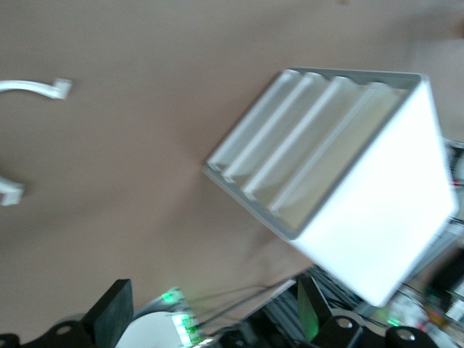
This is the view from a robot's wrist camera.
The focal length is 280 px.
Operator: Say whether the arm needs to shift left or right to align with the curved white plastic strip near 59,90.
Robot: left
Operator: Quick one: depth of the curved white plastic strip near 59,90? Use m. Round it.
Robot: approximately 0.40 m
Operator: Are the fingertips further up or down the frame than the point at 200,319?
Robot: up
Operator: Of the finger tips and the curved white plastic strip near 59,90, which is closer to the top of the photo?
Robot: the curved white plastic strip near 59,90
